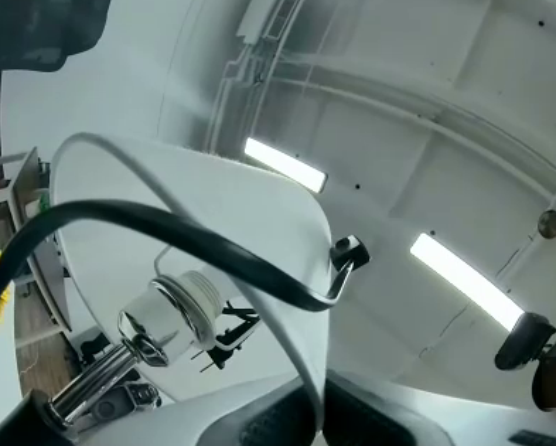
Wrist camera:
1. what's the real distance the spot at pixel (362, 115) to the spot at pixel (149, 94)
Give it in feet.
9.2
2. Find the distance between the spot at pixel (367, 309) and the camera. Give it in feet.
9.0
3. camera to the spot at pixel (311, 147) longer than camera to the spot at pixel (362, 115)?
Yes
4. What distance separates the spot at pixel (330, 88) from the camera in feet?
8.2
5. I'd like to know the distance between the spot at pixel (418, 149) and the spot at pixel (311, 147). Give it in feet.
4.7
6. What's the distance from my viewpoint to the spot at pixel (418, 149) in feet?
6.7
